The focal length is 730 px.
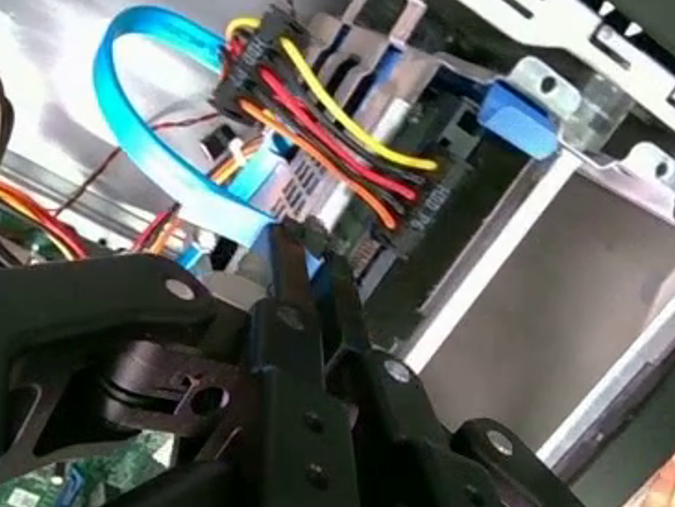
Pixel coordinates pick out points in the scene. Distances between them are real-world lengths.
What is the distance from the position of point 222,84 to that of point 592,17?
74 mm

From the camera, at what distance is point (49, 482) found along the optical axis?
0.34m

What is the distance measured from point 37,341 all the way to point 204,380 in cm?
3.2

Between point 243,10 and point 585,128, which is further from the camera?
point 243,10

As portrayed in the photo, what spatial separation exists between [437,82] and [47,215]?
4.88 inches

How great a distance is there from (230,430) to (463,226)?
97 millimetres

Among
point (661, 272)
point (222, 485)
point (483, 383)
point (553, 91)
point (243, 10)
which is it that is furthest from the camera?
point (243, 10)

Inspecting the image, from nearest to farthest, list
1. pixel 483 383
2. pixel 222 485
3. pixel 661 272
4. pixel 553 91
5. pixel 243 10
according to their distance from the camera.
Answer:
pixel 222 485 → pixel 553 91 → pixel 661 272 → pixel 483 383 → pixel 243 10

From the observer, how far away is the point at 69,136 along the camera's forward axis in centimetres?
30.0

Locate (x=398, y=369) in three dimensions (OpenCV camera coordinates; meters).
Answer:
(0.010, 0.020, 0.130)

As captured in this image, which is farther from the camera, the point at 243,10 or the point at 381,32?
the point at 243,10

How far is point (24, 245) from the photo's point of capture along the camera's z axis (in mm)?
296

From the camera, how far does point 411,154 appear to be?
17.4cm

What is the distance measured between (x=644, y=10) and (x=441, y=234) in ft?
0.20

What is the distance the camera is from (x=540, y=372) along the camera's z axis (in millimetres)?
240

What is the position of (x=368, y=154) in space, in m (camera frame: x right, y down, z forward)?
(0.006, -0.021, 0.164)

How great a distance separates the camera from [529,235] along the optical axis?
282mm

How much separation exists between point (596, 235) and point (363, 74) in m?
0.09

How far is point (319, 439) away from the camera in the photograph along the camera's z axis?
0.09 m

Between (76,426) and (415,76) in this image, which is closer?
(76,426)

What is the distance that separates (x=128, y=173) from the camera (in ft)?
1.02

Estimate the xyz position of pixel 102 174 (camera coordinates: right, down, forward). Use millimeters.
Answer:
(-101, -34, 309)

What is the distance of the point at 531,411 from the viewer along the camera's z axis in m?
0.23
